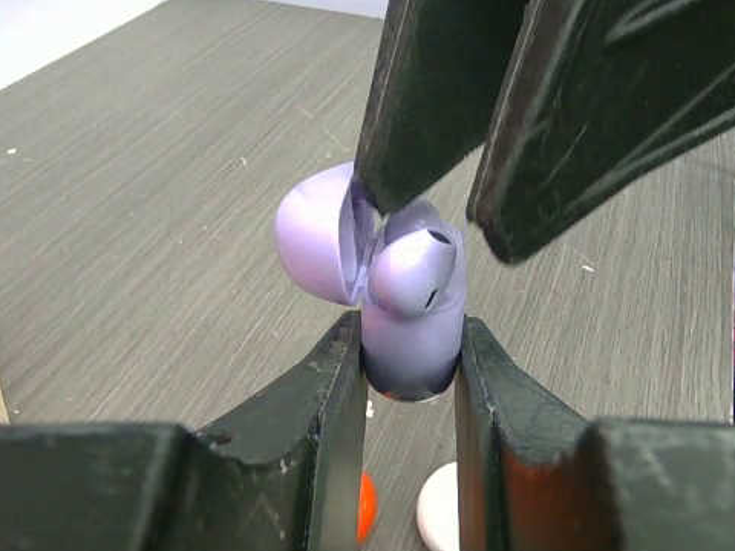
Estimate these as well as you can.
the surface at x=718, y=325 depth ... 363 mm
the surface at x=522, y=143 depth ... 84 mm
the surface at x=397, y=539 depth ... 286 mm
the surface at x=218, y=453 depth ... 42 mm
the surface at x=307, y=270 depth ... 112 mm
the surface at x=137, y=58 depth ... 677 mm
